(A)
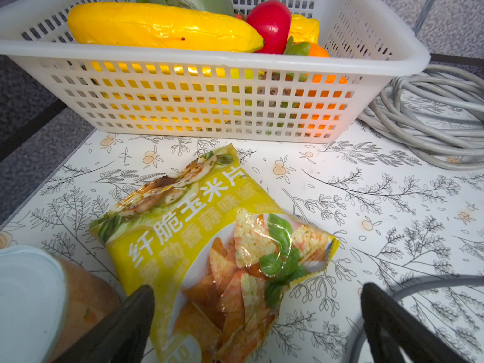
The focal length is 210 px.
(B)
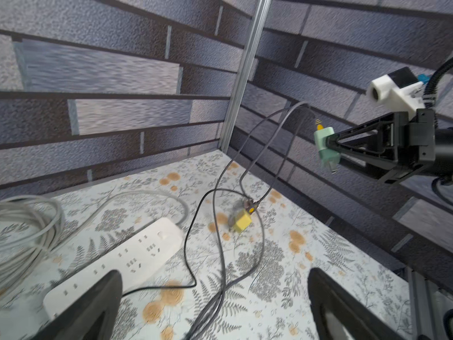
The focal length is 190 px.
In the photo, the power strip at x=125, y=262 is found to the left of the gripper.
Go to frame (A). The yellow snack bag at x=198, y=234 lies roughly 5.3cm from the fingertips.
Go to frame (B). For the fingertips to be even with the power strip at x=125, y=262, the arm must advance 16.7cm.
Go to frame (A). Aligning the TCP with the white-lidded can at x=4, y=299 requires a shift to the left.
